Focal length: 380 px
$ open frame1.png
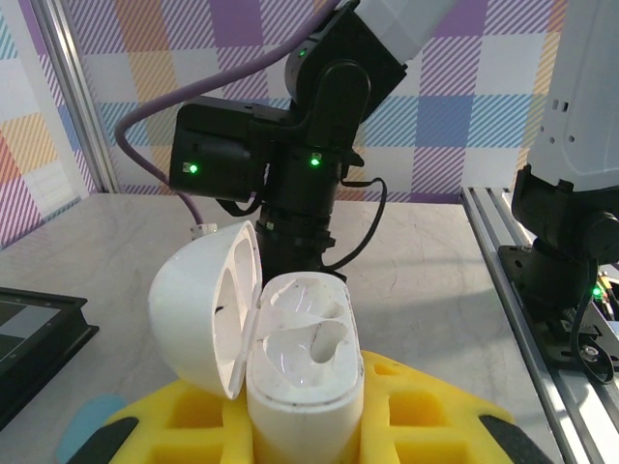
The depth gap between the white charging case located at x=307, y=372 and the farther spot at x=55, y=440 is 24.1 centimeters.
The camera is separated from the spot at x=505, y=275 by 46.1 centimeters.
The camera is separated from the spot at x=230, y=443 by 5.6 centimeters.
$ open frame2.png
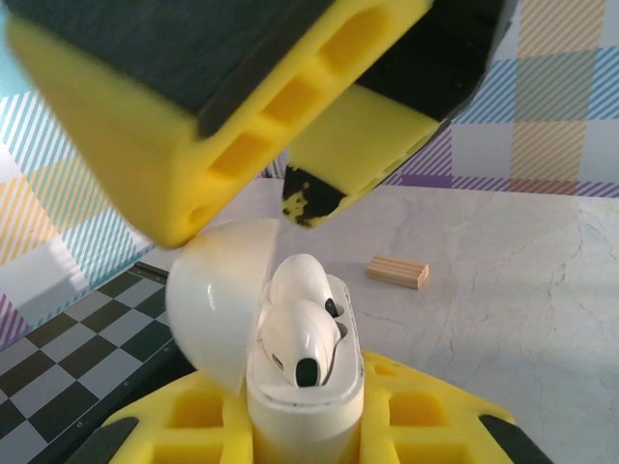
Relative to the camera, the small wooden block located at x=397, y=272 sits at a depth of 39.7 centimeters.
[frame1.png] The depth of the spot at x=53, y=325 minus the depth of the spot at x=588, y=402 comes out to 5.5 centimeters.
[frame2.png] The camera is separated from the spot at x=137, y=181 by 5.4 centimeters.
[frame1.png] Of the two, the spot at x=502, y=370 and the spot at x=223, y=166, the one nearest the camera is the spot at x=223, y=166.
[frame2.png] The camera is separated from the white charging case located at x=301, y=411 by 5.5 centimeters.
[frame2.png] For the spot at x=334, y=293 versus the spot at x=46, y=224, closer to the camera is the spot at x=334, y=293.
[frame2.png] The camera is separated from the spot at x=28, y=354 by 35.7 centimeters.
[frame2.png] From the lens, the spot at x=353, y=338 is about 6.9 centimeters away.
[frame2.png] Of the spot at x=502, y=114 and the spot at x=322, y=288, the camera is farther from the spot at x=502, y=114.
